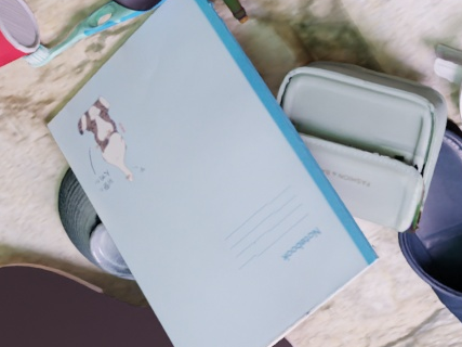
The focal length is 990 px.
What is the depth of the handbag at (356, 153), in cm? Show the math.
Edges: (277, 96), (442, 143)
Physical size ≈ 12.5 cm
Apparent size = √((442 − 277)² + (143 − 96)²) = 172 px
Distance = focal length × physical size / apparent size = 990 × 12.5 / 172 = 71.9 cm
